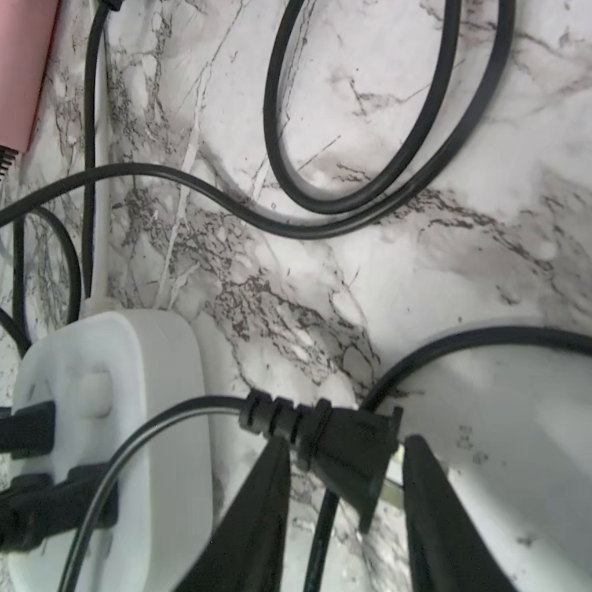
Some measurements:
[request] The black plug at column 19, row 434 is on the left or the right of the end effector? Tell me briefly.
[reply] The answer is left.
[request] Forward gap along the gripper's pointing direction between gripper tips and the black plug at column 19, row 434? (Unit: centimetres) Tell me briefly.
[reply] 3.9 centimeters.
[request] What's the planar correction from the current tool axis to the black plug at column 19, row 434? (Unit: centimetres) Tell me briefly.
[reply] Move 12.6 centimeters left and 4.0 centimeters down.
